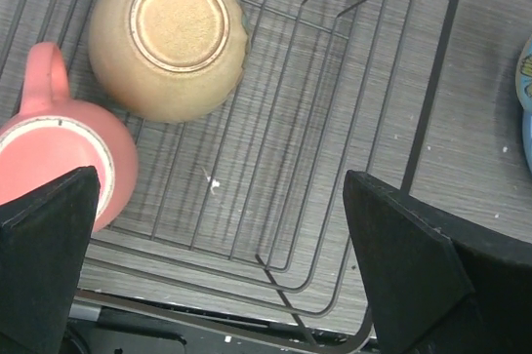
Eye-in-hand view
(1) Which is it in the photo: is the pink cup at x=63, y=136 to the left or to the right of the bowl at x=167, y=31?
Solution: left
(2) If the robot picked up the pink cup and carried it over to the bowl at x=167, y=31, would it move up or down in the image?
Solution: up
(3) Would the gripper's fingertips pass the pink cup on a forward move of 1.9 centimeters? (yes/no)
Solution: no
